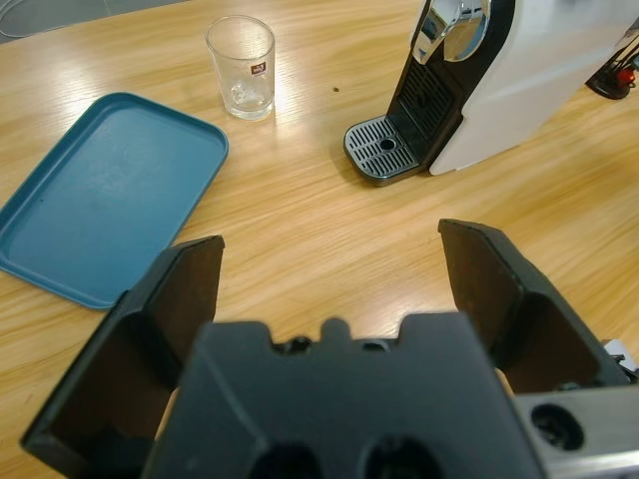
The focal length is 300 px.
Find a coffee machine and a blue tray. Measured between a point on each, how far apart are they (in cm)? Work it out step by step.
Coffee machine: pixel (491, 67), depth ≈ 23.9 cm
Blue tray: pixel (107, 200), depth ≈ 31.9 cm
Gap in the image plane ≈ 38.2 cm
Depth gap = 31.9 - 23.9 = 8.0 cm
Total distance = √(gap in the image plane² + depth gap²) = √(38.2² + 8.0²) = 39.0 cm
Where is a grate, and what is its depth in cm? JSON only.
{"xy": [380, 154], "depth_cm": 35.9}
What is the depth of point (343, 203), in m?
0.359
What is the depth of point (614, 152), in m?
0.458
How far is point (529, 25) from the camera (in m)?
0.213
